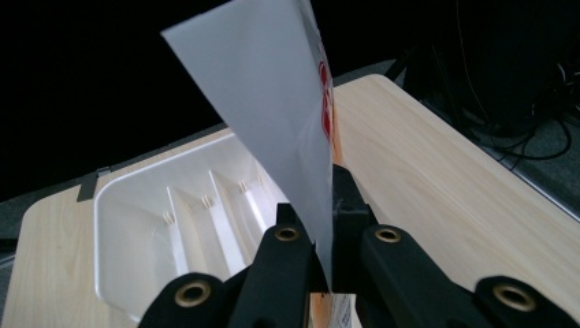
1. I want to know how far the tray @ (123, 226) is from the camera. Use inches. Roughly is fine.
around 12 in
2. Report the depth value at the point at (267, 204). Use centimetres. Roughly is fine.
around 38 cm
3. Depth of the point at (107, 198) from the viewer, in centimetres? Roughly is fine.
around 30 cm
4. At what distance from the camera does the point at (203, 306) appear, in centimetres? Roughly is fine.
around 5 cm
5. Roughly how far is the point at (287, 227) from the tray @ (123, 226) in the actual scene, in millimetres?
around 304 mm
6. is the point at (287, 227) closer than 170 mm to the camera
yes
